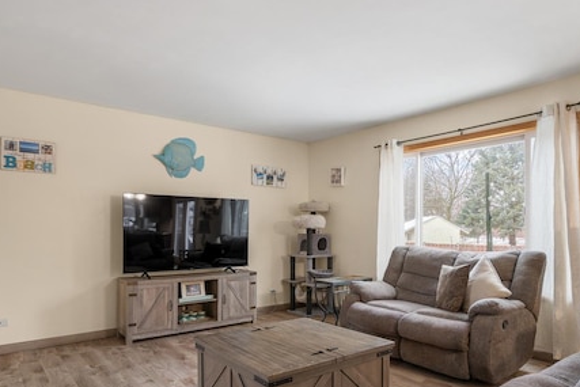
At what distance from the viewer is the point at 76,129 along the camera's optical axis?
4240mm

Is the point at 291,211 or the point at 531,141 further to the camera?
the point at 291,211

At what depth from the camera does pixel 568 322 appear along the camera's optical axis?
3023 mm

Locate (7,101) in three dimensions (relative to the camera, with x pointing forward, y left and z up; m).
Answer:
(3.93, 2.54, 0.81)

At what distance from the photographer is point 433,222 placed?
4404 mm

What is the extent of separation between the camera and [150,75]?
11.5ft

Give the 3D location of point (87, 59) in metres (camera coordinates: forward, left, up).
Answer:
(3.22, 1.49, 0.98)

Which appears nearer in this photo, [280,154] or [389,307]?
[389,307]

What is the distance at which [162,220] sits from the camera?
4369 millimetres

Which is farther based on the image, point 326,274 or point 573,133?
point 326,274

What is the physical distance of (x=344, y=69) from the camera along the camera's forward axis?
330 cm

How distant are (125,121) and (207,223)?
1373 millimetres

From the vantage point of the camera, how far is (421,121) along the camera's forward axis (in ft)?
14.7

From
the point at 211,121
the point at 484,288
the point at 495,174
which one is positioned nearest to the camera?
the point at 484,288

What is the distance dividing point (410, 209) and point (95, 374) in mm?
3506

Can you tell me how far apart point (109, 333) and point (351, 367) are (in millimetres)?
3045

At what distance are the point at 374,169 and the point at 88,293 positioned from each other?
11.3ft

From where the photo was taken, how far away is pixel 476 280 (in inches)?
125

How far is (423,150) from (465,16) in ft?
7.12

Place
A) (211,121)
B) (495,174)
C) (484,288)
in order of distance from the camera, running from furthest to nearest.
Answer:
(211,121) > (495,174) > (484,288)

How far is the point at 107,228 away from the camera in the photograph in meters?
4.32

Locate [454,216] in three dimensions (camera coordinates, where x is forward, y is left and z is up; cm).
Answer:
(419, -176, -25)

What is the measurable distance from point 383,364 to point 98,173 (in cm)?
344
